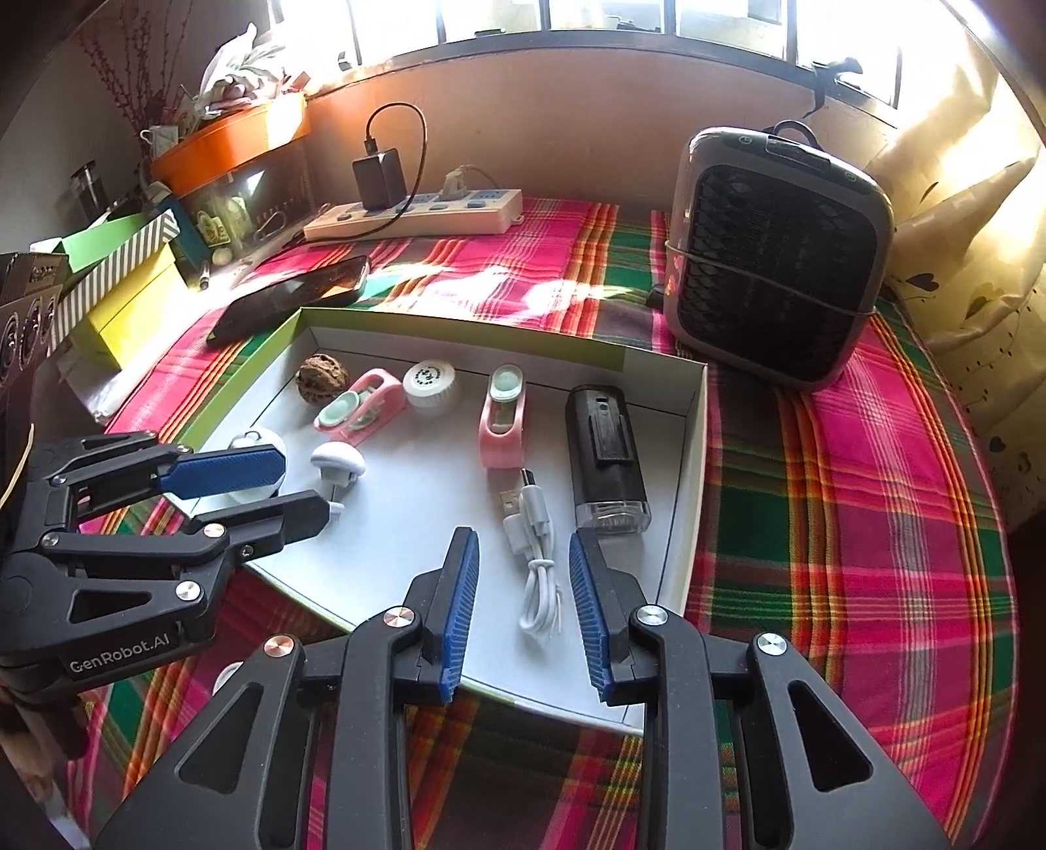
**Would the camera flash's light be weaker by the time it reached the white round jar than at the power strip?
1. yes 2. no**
2.

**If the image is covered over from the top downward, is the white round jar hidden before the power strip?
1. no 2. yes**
1.

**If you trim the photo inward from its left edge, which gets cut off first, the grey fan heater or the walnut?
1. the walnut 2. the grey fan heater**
1.

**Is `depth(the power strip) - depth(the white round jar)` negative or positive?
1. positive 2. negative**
1.

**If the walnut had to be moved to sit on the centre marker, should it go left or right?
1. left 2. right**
2.

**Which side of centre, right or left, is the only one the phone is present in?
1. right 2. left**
2.

